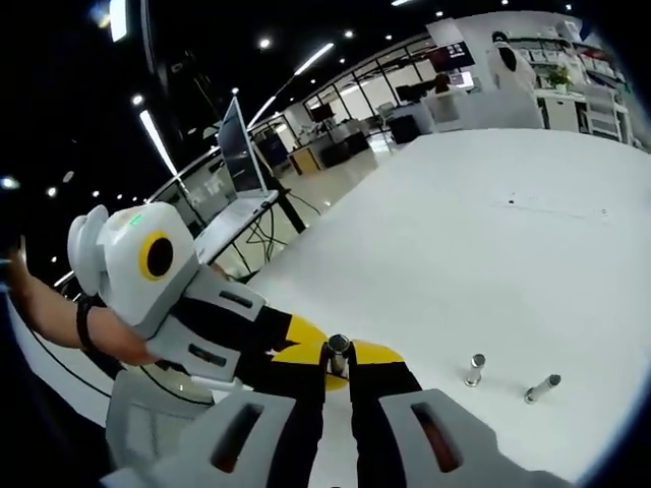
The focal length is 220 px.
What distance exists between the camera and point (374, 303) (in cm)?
29.2

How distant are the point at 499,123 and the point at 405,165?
60.9 cm

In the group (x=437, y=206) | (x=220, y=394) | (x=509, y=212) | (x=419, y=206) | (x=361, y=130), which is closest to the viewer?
(x=220, y=394)

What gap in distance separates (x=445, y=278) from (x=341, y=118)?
597.7 cm

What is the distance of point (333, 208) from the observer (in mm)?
637

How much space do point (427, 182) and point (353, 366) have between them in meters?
0.523

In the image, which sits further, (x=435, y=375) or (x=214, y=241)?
(x=214, y=241)

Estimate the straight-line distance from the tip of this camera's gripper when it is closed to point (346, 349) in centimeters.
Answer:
2.1

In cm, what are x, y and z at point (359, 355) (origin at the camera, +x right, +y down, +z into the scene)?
(1.1, 5.0, 9.1)

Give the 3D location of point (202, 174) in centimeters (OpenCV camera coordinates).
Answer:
(-367.6, -206.8, 494.3)

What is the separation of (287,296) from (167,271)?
31.3 cm

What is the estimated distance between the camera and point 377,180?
0.662m

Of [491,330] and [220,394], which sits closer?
[491,330]

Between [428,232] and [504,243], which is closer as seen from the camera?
[504,243]

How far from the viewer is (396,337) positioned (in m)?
0.236

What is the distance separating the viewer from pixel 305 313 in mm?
342

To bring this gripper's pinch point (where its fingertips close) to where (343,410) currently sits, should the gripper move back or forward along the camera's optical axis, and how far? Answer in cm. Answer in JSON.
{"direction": "forward", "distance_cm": 6.1}

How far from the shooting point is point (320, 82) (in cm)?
465.8

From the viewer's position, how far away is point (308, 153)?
15.031 ft

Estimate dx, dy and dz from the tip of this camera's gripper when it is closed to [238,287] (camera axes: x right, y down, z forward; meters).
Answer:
(-0.075, -0.033, 0.021)

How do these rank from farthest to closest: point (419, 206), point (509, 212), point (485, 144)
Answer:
1. point (485, 144)
2. point (419, 206)
3. point (509, 212)

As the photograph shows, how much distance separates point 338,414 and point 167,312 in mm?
196

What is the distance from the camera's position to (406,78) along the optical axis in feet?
13.483

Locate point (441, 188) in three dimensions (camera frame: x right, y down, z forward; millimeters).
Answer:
(250, -140, 447)

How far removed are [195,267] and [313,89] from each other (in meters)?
6.548

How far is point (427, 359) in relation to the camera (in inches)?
7.62

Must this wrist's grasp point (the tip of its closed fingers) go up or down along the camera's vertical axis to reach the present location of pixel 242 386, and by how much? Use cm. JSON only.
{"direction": "down", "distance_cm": 1.9}
